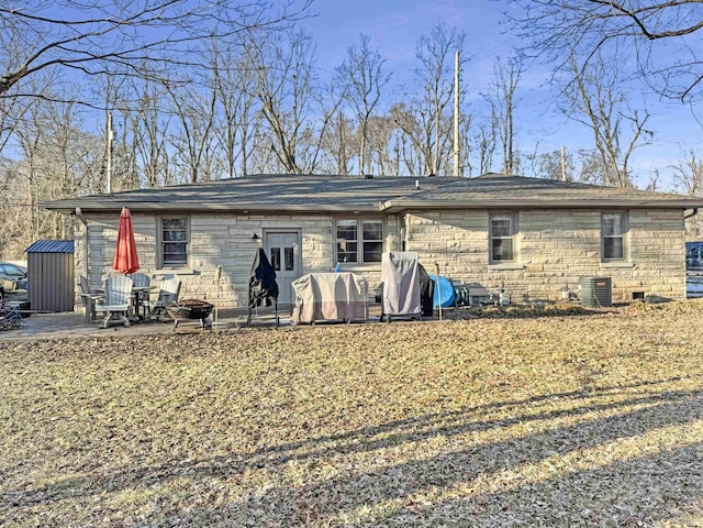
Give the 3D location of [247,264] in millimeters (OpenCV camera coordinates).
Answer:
(-2658, 14, 12609)

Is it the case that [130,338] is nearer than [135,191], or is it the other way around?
[130,338]

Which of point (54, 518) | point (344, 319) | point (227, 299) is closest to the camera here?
point (54, 518)

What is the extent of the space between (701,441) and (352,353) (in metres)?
4.40

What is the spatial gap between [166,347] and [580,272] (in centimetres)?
1058

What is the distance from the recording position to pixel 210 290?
1244cm

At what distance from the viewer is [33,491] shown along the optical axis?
10.5 feet

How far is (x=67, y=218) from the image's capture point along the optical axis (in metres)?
31.5

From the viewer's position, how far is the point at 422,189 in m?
14.5

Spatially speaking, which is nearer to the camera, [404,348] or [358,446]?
[358,446]

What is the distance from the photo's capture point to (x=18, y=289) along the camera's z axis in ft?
60.4

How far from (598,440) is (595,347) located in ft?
12.8

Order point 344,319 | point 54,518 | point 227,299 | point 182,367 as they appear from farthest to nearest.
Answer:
point 227,299 > point 344,319 > point 182,367 > point 54,518

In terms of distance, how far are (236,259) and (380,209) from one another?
12.8ft

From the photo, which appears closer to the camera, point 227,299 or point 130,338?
point 130,338

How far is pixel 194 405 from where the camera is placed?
4965 mm

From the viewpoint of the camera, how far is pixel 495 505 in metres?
2.94

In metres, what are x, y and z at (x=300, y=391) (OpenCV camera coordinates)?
(-0.56, 1.40, 5.43)

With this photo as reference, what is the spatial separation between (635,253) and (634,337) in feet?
20.2

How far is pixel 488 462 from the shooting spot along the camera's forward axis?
3535mm

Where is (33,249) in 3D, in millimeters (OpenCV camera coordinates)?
(-8182, -382, 12672)

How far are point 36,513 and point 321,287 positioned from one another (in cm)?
730

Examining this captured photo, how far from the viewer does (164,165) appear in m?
30.5
